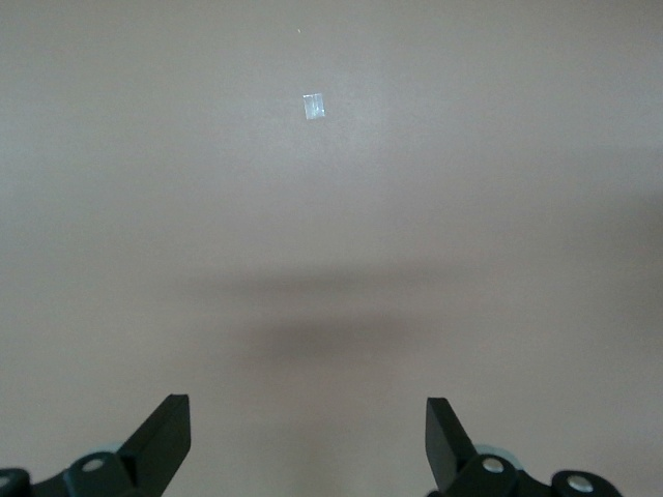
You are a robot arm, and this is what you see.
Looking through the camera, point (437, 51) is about 505 mm away.
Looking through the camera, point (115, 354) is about 577 mm away.
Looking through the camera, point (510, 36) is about 502 mm away.
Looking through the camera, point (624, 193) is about 537 mm away.
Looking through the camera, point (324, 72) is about 509 mm away.
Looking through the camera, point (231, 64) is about 507 mm away.
